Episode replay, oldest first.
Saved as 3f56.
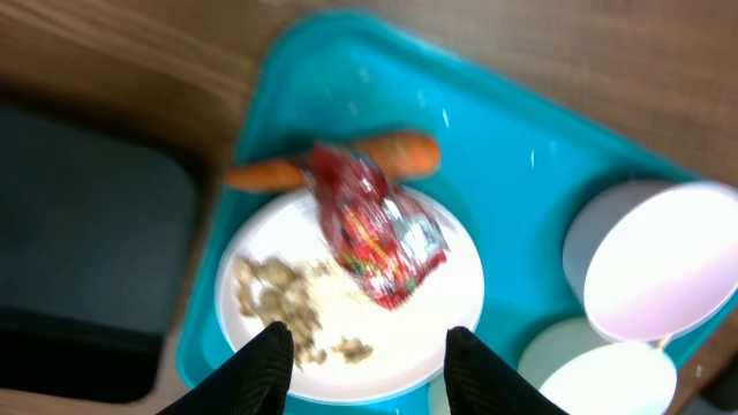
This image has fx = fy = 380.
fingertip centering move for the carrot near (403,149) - 1.9cm right / 0.8cm up
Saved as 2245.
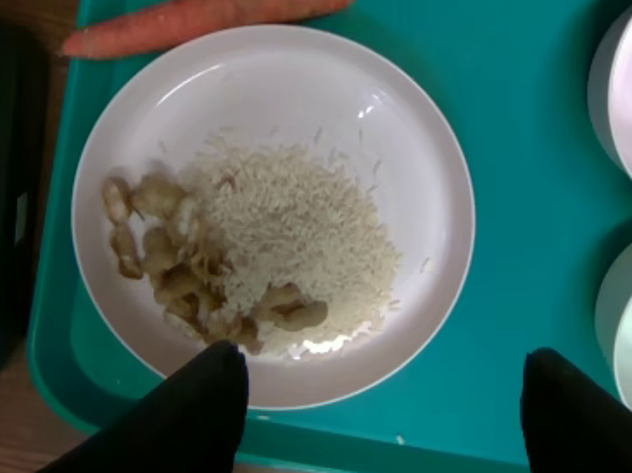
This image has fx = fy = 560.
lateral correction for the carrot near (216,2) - left
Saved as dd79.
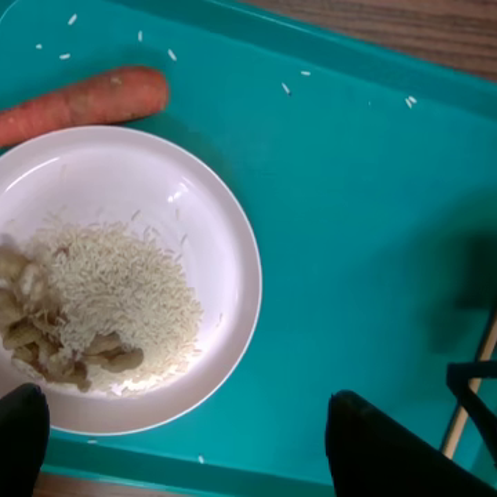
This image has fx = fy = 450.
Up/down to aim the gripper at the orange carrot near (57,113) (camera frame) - up
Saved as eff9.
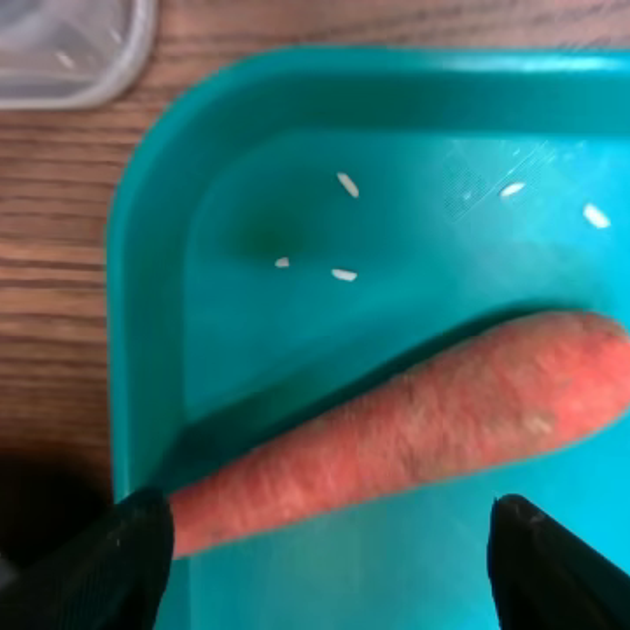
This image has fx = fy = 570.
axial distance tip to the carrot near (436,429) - 2.5cm
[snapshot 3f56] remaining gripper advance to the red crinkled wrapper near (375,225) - 9.9cm
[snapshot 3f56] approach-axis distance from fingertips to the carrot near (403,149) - 13.9cm
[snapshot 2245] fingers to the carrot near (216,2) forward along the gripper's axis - 17.0cm
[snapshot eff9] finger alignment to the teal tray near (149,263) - 4.2cm left / 2.5cm up
